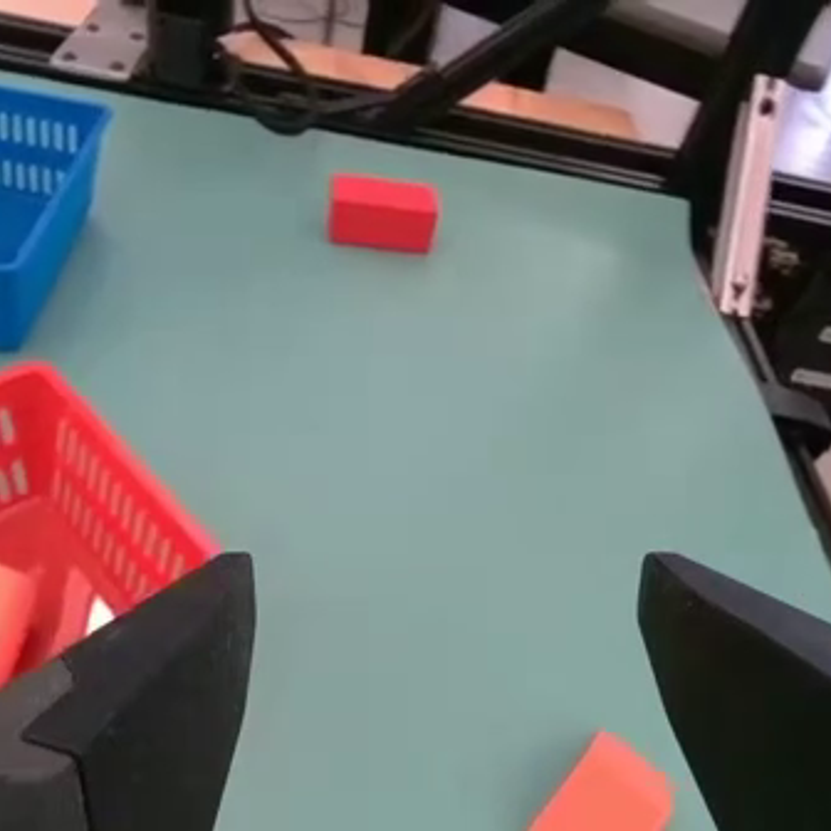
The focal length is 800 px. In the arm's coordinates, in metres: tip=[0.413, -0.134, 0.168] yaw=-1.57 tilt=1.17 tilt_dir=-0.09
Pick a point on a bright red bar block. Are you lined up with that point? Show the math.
Bright red bar block: pixel (602, 819)
Where the gripper would land if it went straight down: below the image
Offset right in the image ≈ 0.094 m
Offset up in the image ≈ 0.035 m
Image right, in the arm's axes = (cos(yaw), sin(yaw)) = (cos(-1.57), sin(-1.57)) = (0.001, -1.000)
Image up, in the arm's axes = (-sin(yaw), cos(yaw)) = (1.000, 0.001)
Move = offset right × image right + offset up × image up = 0.094 × (0.001, -1.000) + 0.035 × (1.000, 0.001) = (0.035, -0.094) m
Target = tip + move = (0.413, -0.134) + (0.035, -0.094) = (0.448, -0.228) m
Distance to move = √(0.035² + (-0.094)²) = 0.100 m
Lined up (within 0.02 m)? 0.100 ≥ 0.02, so no
